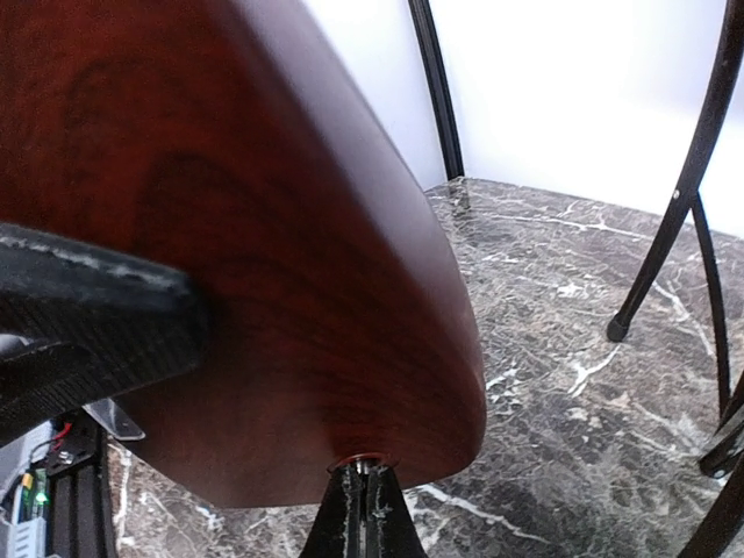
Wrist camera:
Input: Determine whether the dark red-brown metronome @ (234, 233) or the tripod legs @ (686, 198) is closer to the gripper's fingertip.
Output: It would be the dark red-brown metronome.
